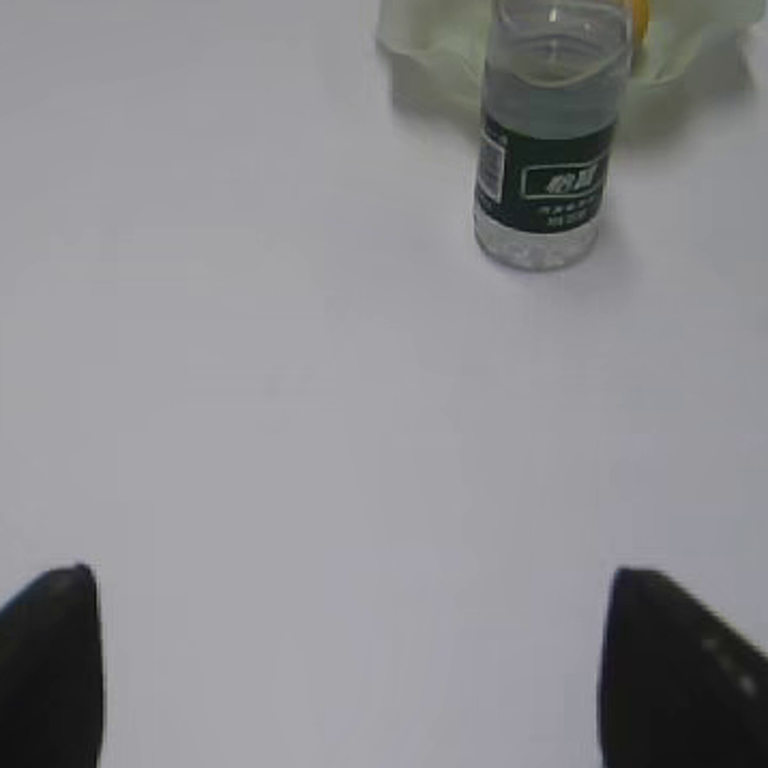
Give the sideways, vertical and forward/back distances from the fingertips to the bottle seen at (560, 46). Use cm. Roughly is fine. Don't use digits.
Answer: nine centimetres right, four centimetres up, thirty-three centimetres forward
